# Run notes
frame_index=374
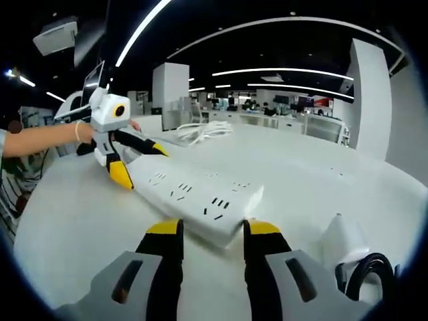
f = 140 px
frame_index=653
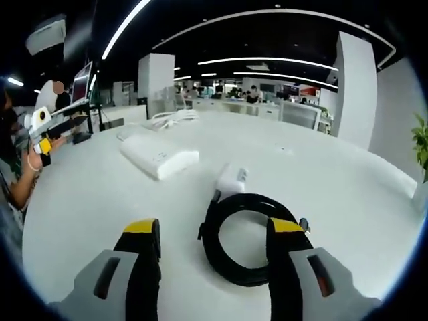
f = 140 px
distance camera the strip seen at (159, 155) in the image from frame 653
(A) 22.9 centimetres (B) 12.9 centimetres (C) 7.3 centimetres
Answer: A
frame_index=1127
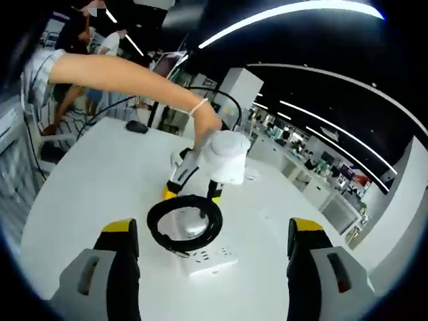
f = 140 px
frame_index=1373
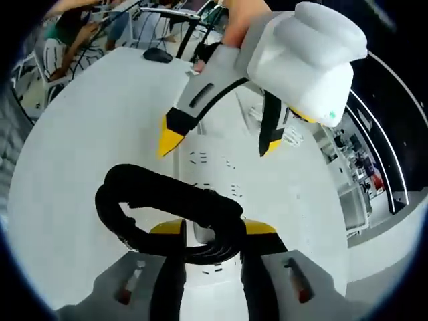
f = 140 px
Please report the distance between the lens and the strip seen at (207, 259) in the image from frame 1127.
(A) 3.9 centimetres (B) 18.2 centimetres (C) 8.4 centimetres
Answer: B
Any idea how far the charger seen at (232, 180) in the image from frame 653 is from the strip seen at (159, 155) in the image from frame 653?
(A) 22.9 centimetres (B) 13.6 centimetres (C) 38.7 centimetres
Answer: B
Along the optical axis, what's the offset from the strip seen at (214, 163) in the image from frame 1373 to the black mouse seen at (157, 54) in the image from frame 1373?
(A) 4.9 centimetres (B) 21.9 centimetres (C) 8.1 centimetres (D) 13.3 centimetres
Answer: D
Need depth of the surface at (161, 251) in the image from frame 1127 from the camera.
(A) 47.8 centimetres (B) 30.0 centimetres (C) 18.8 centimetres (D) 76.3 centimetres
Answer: C
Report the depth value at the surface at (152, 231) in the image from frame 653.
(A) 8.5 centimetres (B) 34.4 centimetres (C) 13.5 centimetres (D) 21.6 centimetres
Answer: A
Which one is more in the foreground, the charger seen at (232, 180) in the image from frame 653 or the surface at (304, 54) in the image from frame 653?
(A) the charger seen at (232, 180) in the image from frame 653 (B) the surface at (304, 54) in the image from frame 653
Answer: A
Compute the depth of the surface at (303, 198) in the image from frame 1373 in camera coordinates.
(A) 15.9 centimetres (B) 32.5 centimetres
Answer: B
